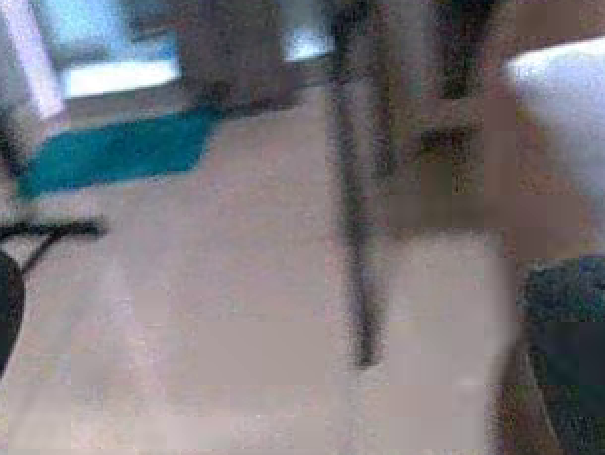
- What's the z-distance of the spot at pixel 594,273 from the camera?
- 8.9cm
- Measure how far the spot at pixel 594,273 and the spot at pixel 516,420 are from each other.
- 56.0cm
- Which is farther away in this picture, the spot at pixel 570,412 or the spot at pixel 602,148?
- the spot at pixel 602,148
- What distance separates the spot at pixel 516,420 from the camera?
- 61.8cm
- how far is it the spot at pixel 602,148 to the spot at pixel 570,412
- 27.4cm
